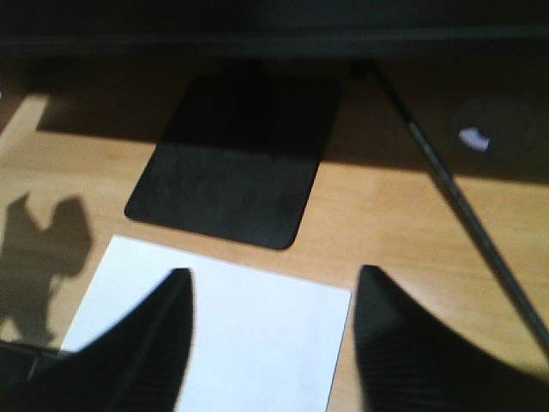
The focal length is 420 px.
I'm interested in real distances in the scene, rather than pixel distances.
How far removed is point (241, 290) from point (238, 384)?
6.5 centimetres

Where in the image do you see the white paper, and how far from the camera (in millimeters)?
(241, 344), 301 millimeters

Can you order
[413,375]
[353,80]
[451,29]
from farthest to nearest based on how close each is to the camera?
1. [353,80]
2. [451,29]
3. [413,375]

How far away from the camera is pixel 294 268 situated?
1.077 feet

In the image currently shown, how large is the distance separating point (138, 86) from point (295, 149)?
0.249m

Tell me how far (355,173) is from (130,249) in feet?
0.681

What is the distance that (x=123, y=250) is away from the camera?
380 millimetres

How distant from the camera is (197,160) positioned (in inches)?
16.66

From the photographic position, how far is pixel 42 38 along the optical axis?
325 millimetres

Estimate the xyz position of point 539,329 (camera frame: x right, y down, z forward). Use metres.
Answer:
(0.154, 0.079, 0.248)

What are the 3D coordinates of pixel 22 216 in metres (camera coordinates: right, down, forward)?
(-0.266, 0.025, 0.457)

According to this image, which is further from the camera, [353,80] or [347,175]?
[353,80]

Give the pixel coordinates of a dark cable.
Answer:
(455, 190)

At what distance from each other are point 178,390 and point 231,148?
328 millimetres

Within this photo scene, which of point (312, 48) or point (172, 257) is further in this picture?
point (172, 257)

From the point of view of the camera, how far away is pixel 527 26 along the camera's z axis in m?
0.187

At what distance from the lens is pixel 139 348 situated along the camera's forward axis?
77 millimetres

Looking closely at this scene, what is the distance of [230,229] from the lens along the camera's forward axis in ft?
1.188

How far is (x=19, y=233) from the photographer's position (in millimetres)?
443
